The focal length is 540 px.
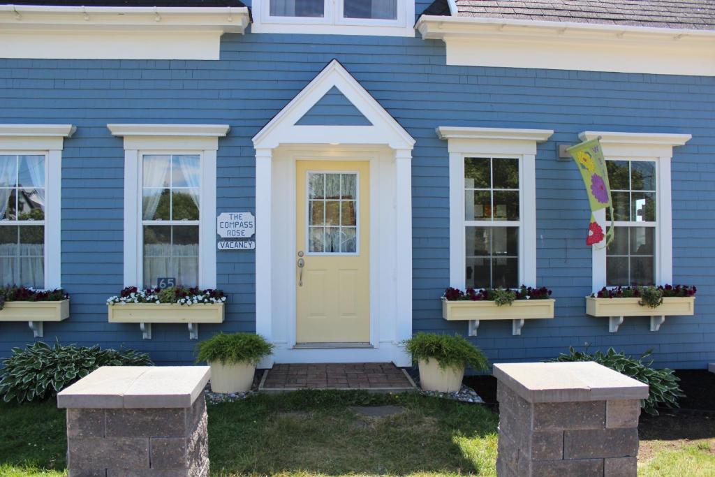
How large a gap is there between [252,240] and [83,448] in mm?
3480

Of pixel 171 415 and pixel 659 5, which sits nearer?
pixel 171 415

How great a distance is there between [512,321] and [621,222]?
5.87 ft

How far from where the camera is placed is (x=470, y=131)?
607cm

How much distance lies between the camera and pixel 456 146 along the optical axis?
6.15 m

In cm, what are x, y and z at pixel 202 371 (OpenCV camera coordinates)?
(-87, 74, 302)

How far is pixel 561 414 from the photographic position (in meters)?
2.67

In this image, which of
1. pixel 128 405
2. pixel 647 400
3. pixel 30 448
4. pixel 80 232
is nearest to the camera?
pixel 128 405

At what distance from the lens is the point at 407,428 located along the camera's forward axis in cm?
431

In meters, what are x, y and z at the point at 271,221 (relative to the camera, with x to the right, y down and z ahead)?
(-0.96, -0.20, 6.05)

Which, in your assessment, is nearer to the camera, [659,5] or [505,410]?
[505,410]

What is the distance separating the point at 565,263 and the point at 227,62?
14.7 ft

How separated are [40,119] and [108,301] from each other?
2.13 meters

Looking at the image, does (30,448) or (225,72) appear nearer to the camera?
(30,448)

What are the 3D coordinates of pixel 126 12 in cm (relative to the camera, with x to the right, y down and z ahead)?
(-244, -239, 572)

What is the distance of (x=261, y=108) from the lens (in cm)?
602

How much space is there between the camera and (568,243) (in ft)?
20.8

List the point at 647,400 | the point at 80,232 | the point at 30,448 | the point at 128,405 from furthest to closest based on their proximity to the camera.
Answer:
the point at 80,232 → the point at 647,400 → the point at 30,448 → the point at 128,405

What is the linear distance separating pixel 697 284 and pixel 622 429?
4687 mm

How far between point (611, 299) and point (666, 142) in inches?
79.1

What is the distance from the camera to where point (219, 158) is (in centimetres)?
597

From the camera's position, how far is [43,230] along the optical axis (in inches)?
233

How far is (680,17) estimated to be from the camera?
21.5 feet
